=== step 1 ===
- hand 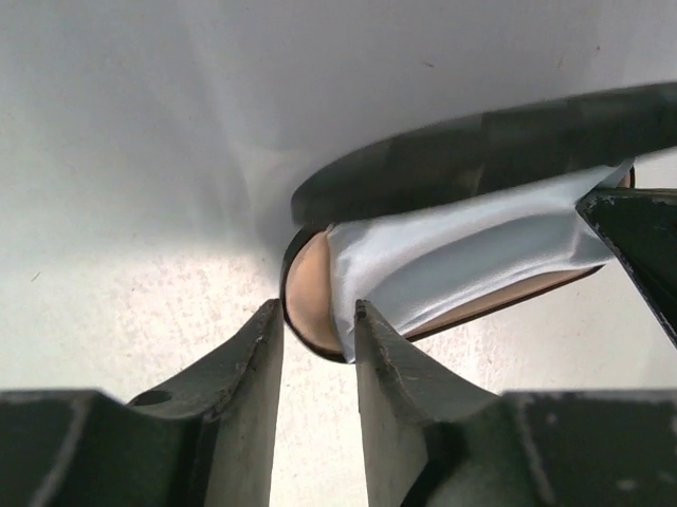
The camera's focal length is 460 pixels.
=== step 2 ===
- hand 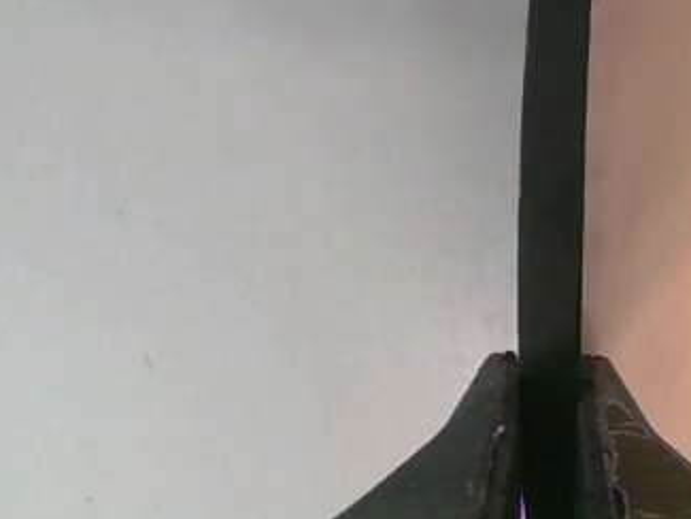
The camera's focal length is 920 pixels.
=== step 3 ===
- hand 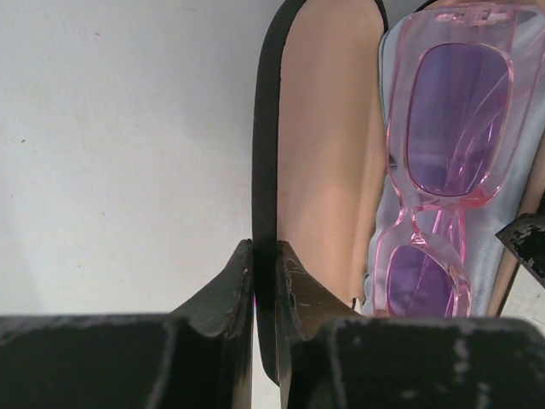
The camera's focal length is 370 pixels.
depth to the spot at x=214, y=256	213 mm
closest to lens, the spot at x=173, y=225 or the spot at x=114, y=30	The spot at x=114, y=30
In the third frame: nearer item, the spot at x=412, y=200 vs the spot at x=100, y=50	The spot at x=412, y=200
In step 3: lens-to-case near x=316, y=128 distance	130 mm
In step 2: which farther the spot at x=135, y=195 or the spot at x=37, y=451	The spot at x=37, y=451
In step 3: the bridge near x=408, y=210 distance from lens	144 mm
